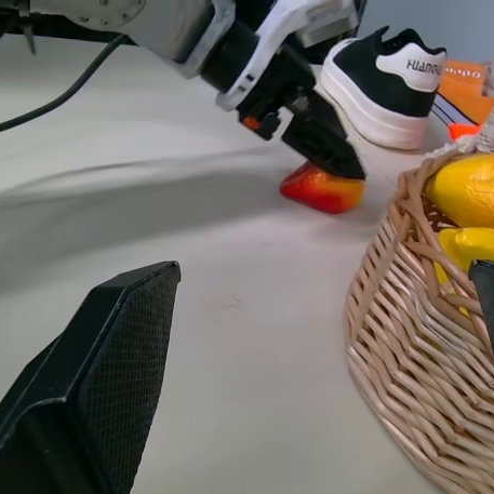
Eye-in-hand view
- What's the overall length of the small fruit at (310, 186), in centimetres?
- 6.5 centimeters
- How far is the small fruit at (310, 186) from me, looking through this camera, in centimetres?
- 34.6 centimeters
